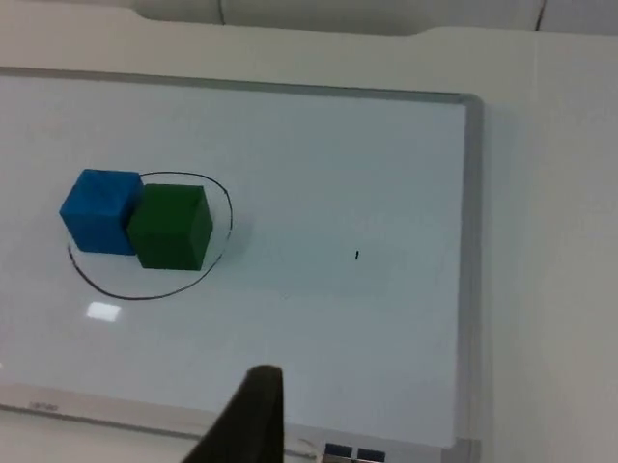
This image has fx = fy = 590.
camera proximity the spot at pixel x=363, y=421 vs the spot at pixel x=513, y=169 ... the spot at pixel x=363, y=421
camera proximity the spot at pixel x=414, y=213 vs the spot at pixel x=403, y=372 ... the spot at pixel x=403, y=372
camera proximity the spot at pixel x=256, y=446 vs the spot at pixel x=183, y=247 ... the spot at pixel x=256, y=446
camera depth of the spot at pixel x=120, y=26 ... 76.1 cm
